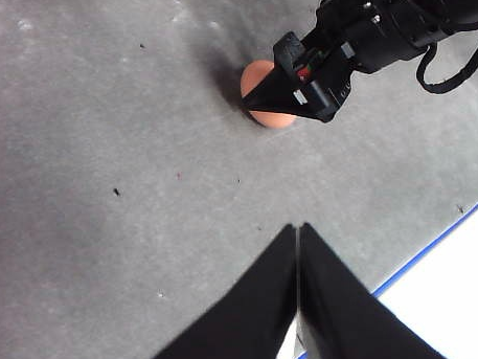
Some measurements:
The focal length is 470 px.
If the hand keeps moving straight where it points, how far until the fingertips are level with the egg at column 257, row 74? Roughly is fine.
Around 26 cm
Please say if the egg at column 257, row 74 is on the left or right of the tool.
Left
